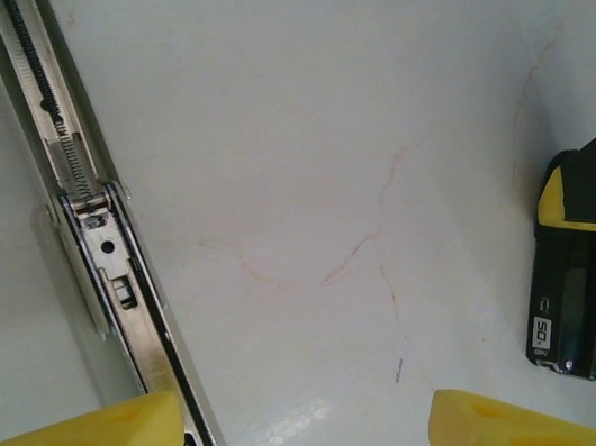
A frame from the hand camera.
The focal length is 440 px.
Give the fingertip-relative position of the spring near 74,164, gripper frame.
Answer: Measured from the fingertips in the gripper frame, the spring near 74,164 lies 2.8 inches to the left, 1.4 inches up and 2.6 inches forward.
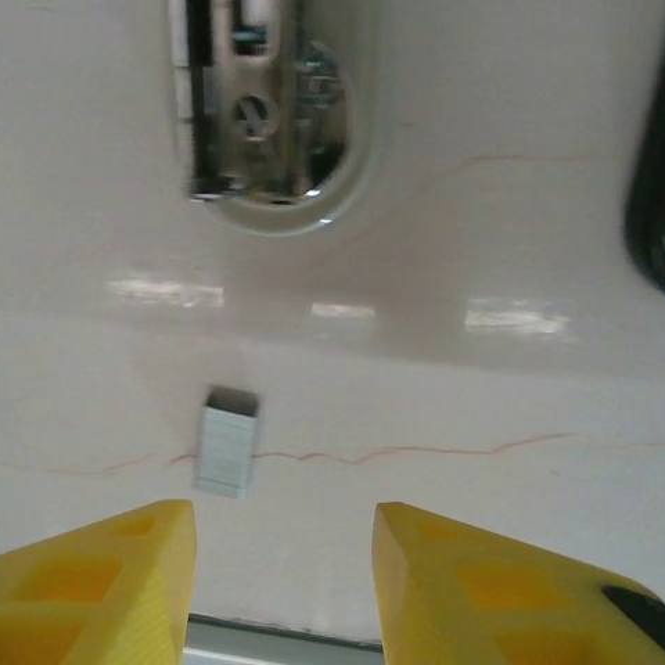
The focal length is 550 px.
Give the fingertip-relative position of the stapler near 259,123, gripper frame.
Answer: Measured from the fingertips in the gripper frame, the stapler near 259,123 lies 0.1 inches to the left, 2.6 inches up and 0.1 inches forward.
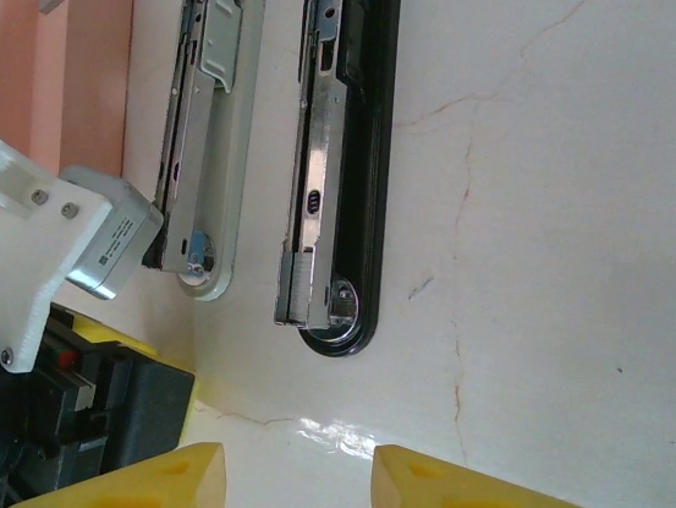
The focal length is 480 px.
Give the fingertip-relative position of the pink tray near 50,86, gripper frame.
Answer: Measured from the fingertips in the gripper frame, the pink tray near 50,86 lies 7.0 inches to the left, 2.0 inches up and 11.9 inches forward.
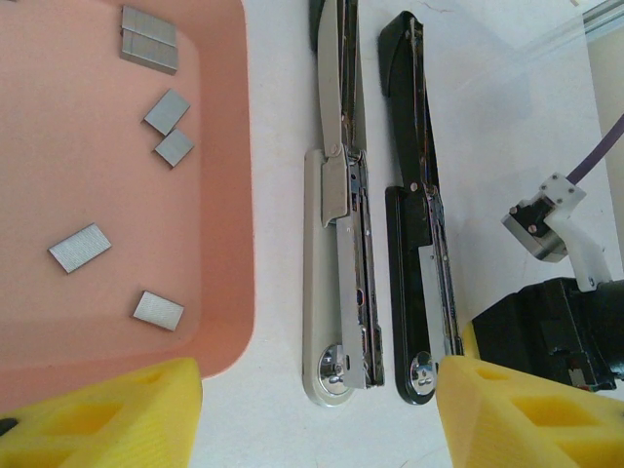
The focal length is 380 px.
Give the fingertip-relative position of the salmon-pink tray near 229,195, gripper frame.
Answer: Measured from the fingertips in the gripper frame, the salmon-pink tray lies 1.6 inches to the left, 0.5 inches up and 3.8 inches forward.
